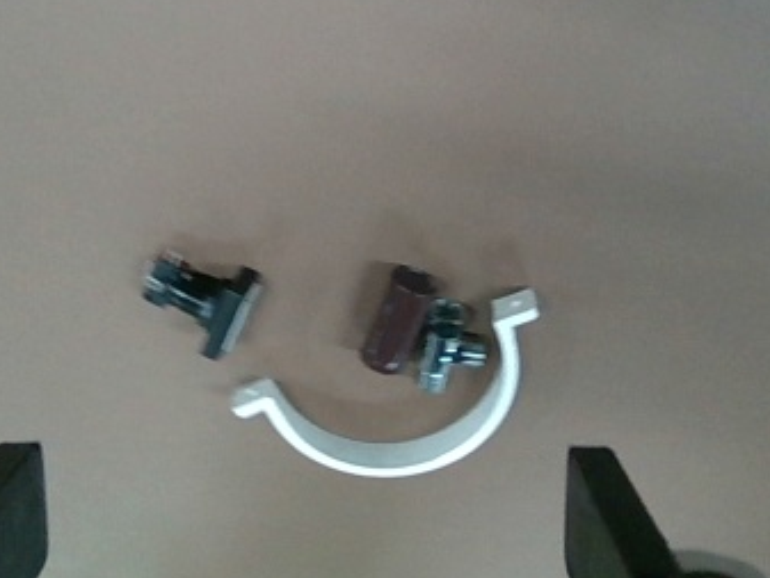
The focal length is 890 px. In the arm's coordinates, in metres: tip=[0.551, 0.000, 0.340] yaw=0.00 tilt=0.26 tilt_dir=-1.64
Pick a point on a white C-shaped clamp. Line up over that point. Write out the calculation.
White C-shaped clamp: at (389, 460)
Going straight down, the gripper lands at: (352, 60)
Error right in the image ≈ 0.018 m
Error up in the image ≈ -0.266 m
Image right, in the arm's axes = (cos(yaw), sin(yaw)) = (cos(0.00), sin(0.00)) = (1.000, 0.000)
Image up, in the arm's axes = (-sin(yaw), cos(yaw)) = (0.000, 1.000)
Move = error right · image right + error up · image up = 0.018 · (1.000, 0.000) + (-0.266) · (0.000, 1.000) = (0.018, -0.266) m
Target = tip + move = (0.551, 0.000) + (0.018, -0.266) = (0.569, -0.266) m
Length of the move = √(0.018² + (-0.266)²) = 0.267 m
Lined up to begin with (within 0.02 m)? 0.267 ≥ 0.02, so no
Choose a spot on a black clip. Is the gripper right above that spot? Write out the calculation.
Black clip: at (202, 295)
Going straight down, the gripper lands at: (352, 60)
Error right in the image ≈ -0.093 m
Error up in the image ≈ -0.140 m
Image right, in the arm's axes = (cos(yaw), sin(yaw)) = (cos(0.00), sin(0.00)) = (1.000, 0.000)
Image up, in the arm's axes = (-sin(yaw), cos(yaw)) = (0.000, 1.000)
Move = error right · image right + error up · image up = -0.093 · (1.000, 0.000) + (-0.140) · (0.000, 1.000) = (-0.093, -0.140) m
Target = tip + move = (0.551, 0.000) + (-0.093, -0.140) = (0.458, -0.140) m
Length of the move = √((-0.093)² + (-0.140)²) = 0.168 m
Lined up (within 0.02 m)? 0.168 ≥ 0.02, so no
